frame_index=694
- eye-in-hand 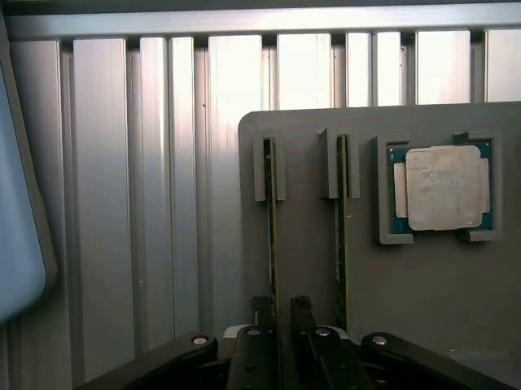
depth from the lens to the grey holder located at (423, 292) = 0.179 metres
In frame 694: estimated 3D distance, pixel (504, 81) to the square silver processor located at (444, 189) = 0.080 metres
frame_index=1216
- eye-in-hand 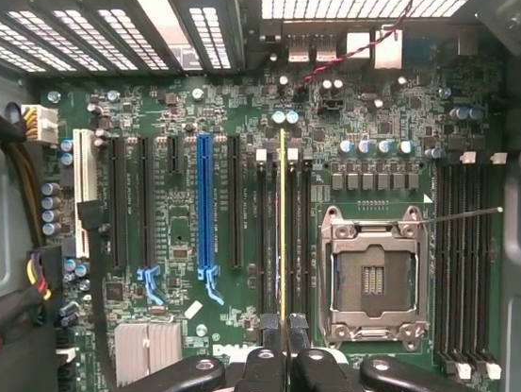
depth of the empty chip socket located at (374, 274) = 0.257 metres
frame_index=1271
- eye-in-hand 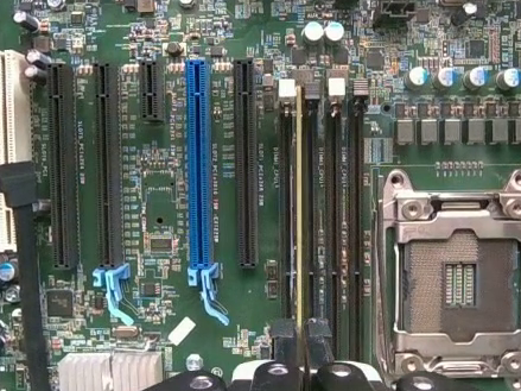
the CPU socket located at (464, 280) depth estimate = 0.209 metres
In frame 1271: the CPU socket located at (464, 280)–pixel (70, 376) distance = 0.181 metres
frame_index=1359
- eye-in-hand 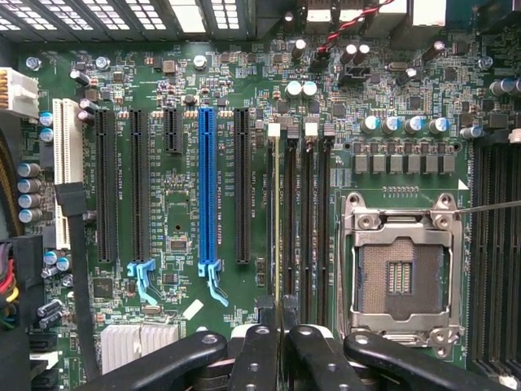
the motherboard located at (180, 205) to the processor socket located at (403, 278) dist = 0.143 metres
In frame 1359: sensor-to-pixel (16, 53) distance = 0.191 metres
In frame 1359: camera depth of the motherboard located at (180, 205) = 0.195 metres
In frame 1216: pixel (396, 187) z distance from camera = 0.252 metres
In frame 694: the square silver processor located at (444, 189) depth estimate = 0.164 metres
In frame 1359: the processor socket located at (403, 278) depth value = 0.195 metres
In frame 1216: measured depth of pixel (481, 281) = 0.255 metres
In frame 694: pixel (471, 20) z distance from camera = 0.182 metres
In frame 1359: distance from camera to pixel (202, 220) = 0.188 metres
